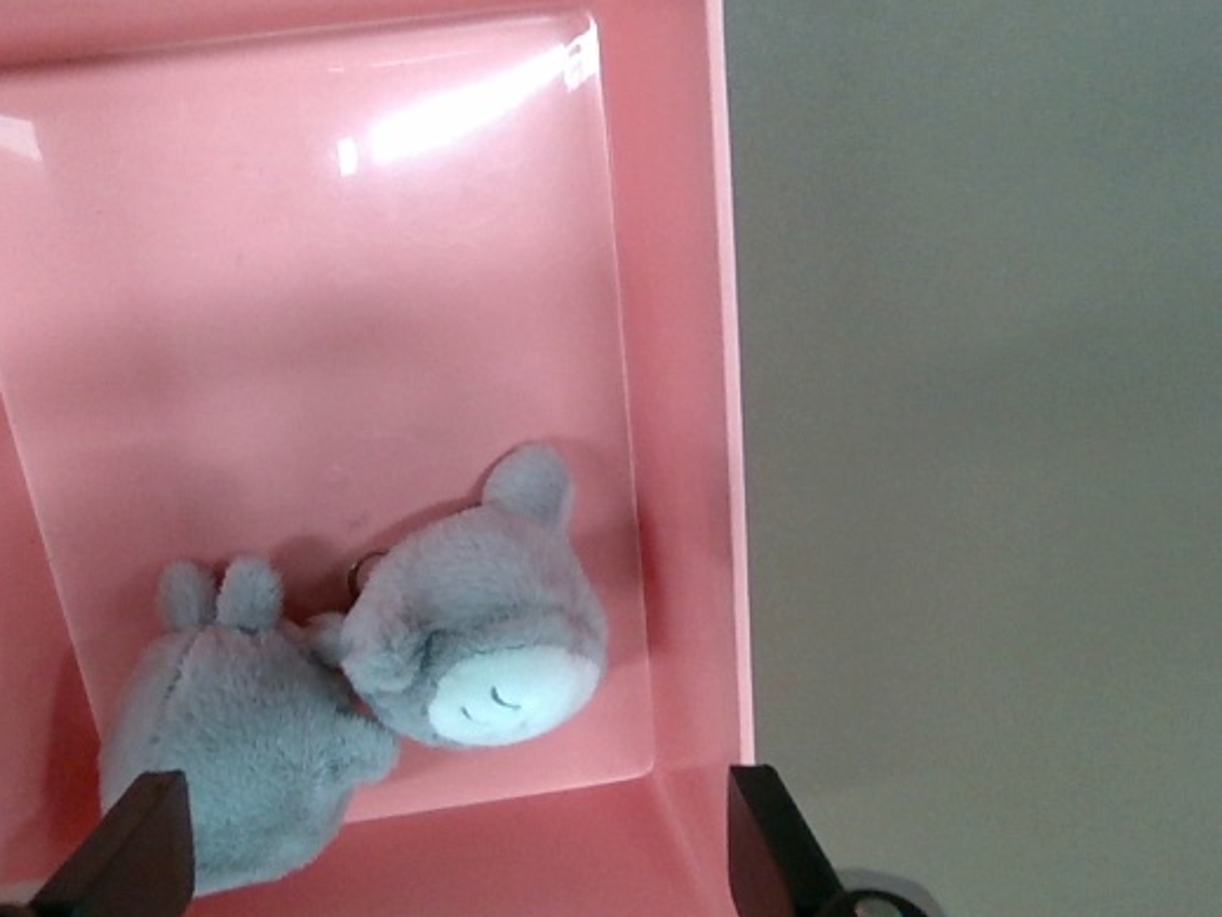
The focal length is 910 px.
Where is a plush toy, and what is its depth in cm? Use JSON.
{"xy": [229, 706], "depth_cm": 29.5}
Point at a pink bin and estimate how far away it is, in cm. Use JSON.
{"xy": [193, 231], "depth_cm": 30.1}
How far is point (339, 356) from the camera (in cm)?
31.8
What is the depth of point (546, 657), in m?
0.28
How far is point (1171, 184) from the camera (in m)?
0.33
